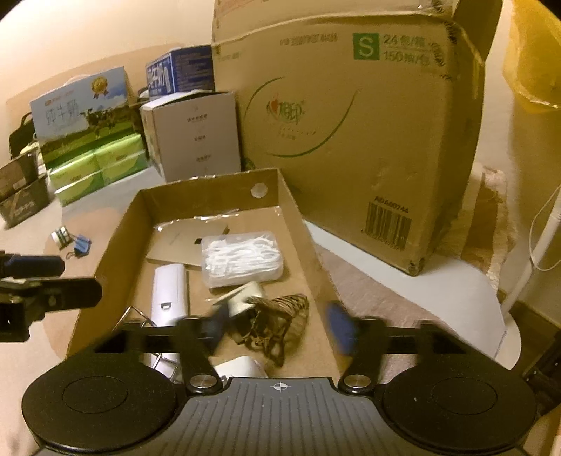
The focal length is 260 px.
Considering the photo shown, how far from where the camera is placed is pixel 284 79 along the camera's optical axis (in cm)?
27.9

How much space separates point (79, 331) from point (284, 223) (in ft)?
0.946

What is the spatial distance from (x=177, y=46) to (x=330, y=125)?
188.8 centimetres

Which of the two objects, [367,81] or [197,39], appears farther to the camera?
[197,39]

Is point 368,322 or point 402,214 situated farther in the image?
point 402,214

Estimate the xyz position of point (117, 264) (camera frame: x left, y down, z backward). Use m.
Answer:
(0.181, 0.024, -0.254)

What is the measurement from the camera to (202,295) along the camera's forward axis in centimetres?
27.1

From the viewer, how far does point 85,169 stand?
48.9cm

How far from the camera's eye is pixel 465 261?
284 mm

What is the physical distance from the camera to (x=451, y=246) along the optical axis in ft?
1.016

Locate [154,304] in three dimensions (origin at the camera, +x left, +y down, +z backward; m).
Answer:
(0.128, 0.063, -0.242)

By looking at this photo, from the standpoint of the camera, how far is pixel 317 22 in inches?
7.99

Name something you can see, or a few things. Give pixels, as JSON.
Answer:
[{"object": "white wall plug", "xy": [242, 298]}, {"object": "shallow cardboard tray", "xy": [291, 207]}]

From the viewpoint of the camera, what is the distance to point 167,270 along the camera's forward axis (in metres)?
0.276

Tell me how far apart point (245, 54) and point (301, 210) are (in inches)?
9.80

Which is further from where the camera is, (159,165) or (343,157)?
(159,165)

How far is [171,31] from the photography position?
1.297m

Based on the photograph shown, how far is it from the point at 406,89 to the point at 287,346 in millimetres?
253
